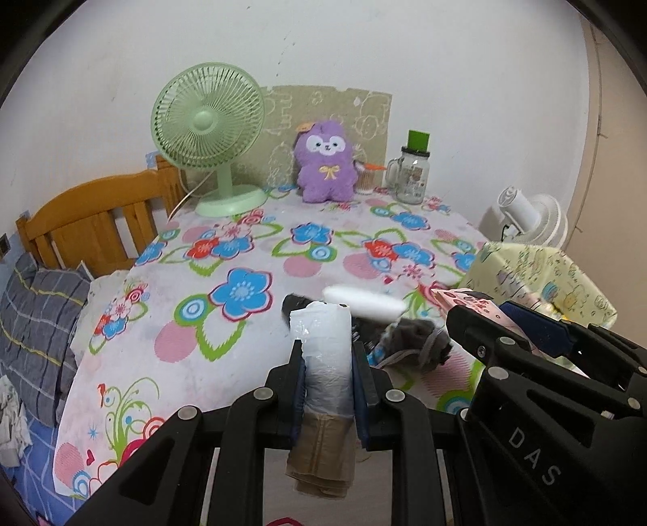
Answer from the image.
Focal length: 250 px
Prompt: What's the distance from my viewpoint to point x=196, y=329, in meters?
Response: 0.251m

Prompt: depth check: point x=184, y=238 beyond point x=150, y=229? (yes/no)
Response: no

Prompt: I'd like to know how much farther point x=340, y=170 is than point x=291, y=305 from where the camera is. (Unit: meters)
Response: 0.276m

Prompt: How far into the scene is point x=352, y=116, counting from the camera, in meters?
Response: 0.549m

